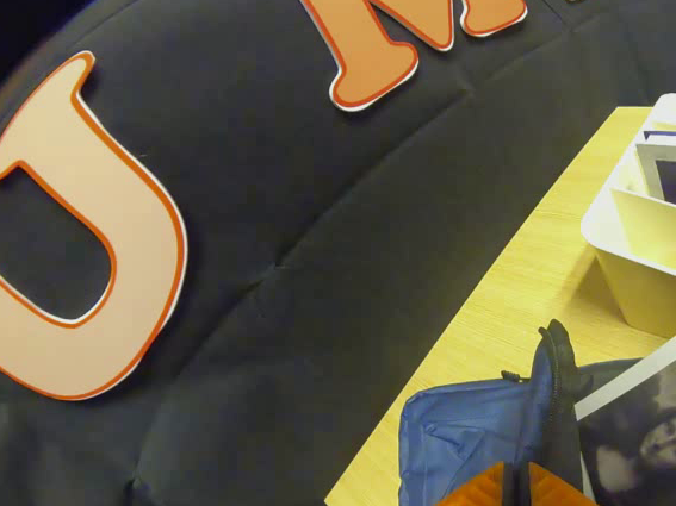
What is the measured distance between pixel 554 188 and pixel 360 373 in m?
0.535

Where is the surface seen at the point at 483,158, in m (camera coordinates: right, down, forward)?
(0.201, -0.164, 0.522)

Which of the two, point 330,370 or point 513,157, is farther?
point 513,157

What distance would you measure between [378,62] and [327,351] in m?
0.379

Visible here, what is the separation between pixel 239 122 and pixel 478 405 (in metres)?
0.401

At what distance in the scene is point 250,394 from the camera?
1.335 feet

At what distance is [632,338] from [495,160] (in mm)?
365

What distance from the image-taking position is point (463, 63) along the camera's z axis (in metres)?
0.431

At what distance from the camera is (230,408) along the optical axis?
1.292ft

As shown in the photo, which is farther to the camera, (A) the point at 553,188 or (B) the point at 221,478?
(A) the point at 553,188

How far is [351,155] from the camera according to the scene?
1.307ft

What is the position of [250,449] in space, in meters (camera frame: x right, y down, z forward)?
(-0.134, 0.259, 0.417)

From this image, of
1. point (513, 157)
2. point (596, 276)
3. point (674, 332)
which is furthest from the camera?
point (513, 157)

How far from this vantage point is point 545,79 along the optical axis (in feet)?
1.757

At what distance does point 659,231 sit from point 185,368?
0.541m

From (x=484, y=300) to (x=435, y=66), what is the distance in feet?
1.361

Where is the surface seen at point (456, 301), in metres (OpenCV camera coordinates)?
(0.190, 0.090, 0.590)

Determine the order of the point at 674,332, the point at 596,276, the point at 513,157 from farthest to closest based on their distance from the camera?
the point at 513,157 → the point at 596,276 → the point at 674,332

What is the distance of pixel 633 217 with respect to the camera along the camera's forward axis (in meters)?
0.335

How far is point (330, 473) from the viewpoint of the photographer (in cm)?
51.6

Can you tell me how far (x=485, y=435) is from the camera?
0.328 m

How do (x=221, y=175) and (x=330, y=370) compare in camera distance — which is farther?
(x=330, y=370)

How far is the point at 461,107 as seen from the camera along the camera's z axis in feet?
1.514
